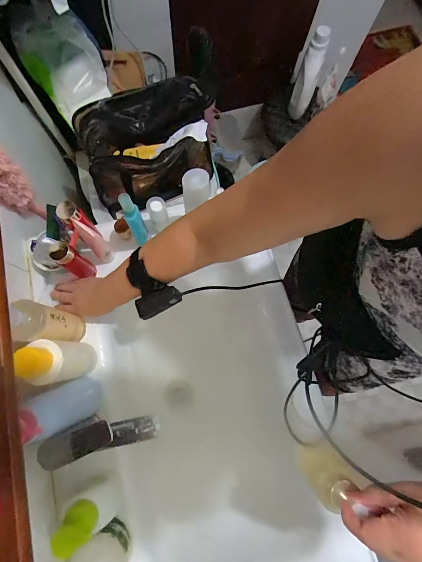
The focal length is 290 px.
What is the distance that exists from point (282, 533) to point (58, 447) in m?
0.437

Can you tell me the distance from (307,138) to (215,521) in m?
0.645

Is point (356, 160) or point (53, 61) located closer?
point (356, 160)

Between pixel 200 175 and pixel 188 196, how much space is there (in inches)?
1.65

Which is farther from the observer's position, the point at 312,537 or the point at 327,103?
the point at 327,103

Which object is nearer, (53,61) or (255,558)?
(255,558)

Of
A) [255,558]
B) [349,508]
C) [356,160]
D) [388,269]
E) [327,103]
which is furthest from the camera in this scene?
[327,103]

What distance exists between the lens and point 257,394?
626 mm

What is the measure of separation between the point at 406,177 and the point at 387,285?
106 millimetres

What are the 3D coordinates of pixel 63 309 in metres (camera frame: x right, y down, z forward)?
(-0.291, 0.056, 0.539)

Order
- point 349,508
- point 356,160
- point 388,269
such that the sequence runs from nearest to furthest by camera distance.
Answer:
point 356,160 → point 388,269 → point 349,508

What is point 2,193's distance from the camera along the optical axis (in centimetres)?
50.8

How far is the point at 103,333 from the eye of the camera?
1.962 feet

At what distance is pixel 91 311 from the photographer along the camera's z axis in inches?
20.80

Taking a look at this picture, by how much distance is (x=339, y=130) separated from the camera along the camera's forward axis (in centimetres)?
24.1

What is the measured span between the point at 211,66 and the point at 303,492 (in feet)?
4.541

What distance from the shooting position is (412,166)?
247 mm

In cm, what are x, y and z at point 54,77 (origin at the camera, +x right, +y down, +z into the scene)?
(-43.1, -55.4, 75.8)

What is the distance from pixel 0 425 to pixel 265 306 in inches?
18.40

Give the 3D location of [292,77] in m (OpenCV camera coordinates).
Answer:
(0.303, -0.788, 1.160)

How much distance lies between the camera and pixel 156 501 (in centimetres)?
53.5

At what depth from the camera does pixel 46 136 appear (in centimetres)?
87.5

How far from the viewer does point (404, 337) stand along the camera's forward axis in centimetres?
35.1
